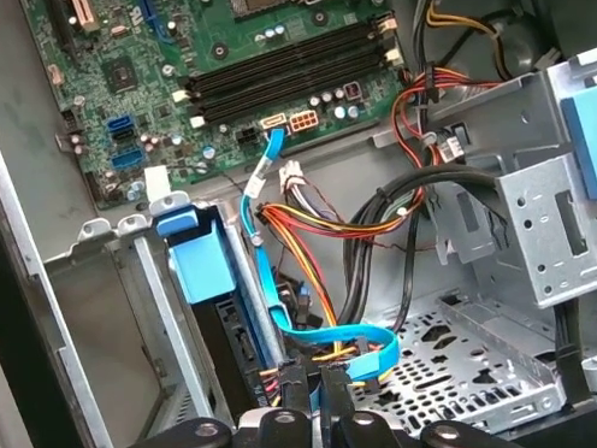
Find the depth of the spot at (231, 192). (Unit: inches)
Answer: roughly 14 in
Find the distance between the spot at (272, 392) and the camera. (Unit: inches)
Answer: roughly 8 in
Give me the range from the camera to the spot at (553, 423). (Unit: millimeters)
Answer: roughly 204 mm
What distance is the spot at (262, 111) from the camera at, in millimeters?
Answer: roughly 338 mm
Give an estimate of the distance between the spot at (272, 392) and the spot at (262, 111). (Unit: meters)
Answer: roughly 0.20 m
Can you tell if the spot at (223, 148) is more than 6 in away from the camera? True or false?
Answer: true
